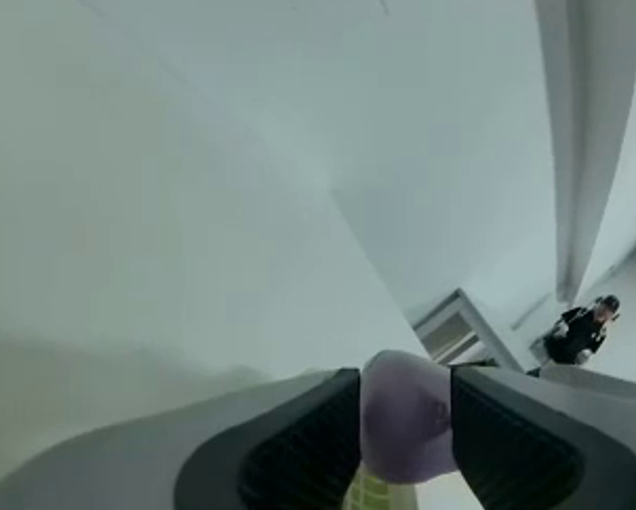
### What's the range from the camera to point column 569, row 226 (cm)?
142.4

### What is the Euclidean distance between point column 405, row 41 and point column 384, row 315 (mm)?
430

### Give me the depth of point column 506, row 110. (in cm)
61.6

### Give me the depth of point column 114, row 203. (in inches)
7.5

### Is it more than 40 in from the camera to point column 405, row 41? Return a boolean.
false

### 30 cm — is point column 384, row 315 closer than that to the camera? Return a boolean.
false

